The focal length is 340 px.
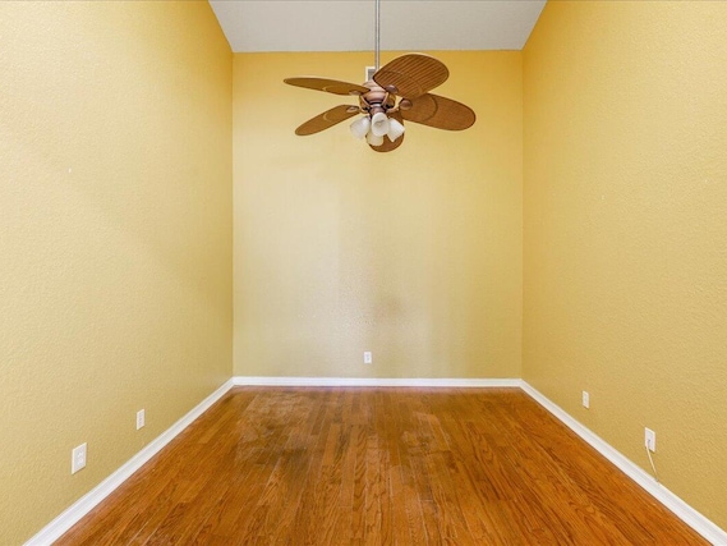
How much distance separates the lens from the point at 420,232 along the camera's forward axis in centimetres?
353

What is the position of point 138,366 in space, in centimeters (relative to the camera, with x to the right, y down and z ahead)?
(-138, 57, 215)

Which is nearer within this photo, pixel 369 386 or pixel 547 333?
pixel 547 333

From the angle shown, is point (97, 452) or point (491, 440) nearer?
point (97, 452)

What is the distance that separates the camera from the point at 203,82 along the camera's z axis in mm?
3006

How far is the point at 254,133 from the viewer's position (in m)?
3.61

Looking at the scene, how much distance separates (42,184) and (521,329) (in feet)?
12.3

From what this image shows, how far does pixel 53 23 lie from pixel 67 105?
1.13 feet

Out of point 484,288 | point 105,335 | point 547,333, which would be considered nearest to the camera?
point 105,335

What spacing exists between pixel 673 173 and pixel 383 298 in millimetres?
2435

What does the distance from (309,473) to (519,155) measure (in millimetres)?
3392

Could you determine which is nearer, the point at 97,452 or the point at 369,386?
the point at 97,452

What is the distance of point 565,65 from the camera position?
2.67 metres

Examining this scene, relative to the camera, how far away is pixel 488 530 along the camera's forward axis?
5.12 ft

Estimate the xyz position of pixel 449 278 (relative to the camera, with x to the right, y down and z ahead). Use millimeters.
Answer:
(890, 54, 3527)

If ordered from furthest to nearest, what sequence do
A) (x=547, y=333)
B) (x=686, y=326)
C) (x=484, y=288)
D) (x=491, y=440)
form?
(x=484, y=288) → (x=547, y=333) → (x=491, y=440) → (x=686, y=326)

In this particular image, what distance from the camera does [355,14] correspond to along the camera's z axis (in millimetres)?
3117

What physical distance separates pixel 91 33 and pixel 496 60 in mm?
3370

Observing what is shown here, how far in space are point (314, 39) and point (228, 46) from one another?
0.89m

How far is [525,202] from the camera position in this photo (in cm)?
341

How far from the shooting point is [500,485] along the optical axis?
1.88 m

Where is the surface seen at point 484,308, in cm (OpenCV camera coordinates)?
(126, 37, 352)

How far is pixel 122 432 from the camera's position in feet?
6.57
